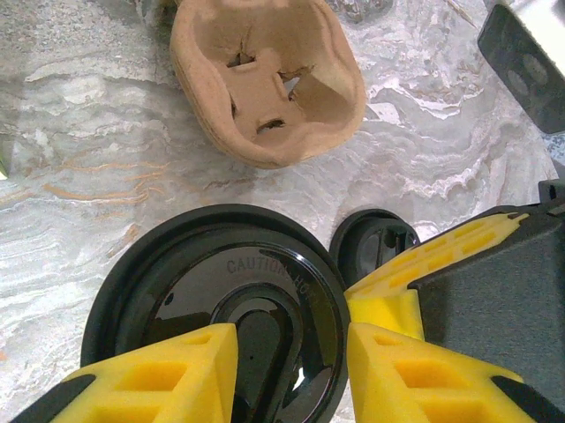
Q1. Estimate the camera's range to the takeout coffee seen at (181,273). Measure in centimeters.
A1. 10.6

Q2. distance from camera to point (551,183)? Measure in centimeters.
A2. 12.5

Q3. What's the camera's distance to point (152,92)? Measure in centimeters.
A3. 22.0

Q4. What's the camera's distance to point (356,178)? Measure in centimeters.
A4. 28.2

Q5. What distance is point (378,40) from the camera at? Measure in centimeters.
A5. 31.8

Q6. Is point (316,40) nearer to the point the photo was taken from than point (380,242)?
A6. Yes

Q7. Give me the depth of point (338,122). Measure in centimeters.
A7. 21.2

